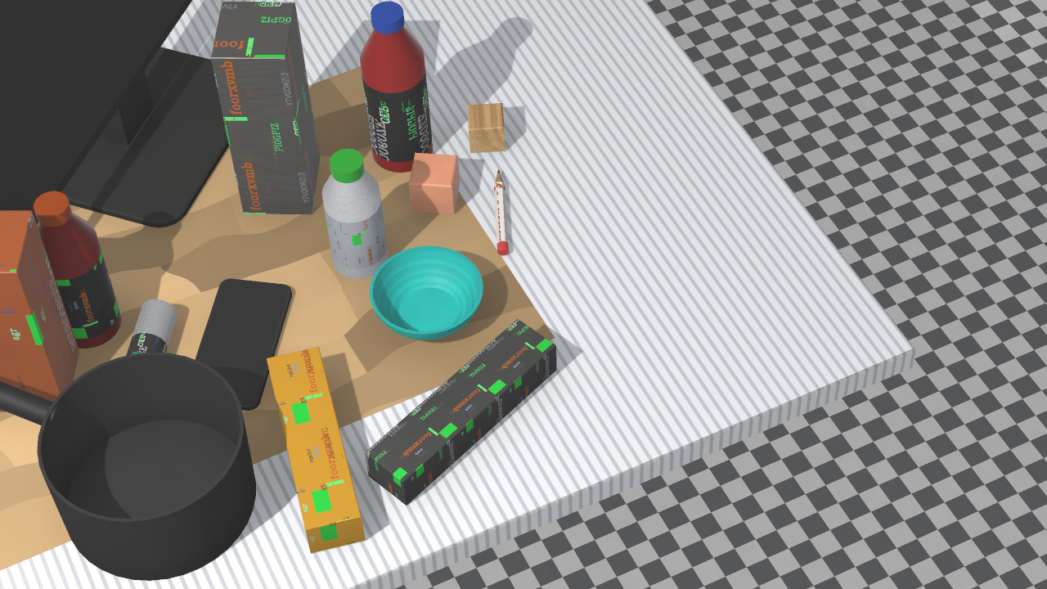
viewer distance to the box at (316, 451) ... 1.69 m
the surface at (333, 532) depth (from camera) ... 1.66 m
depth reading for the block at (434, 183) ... 1.88 m
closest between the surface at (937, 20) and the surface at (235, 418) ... The surface at (235, 418)
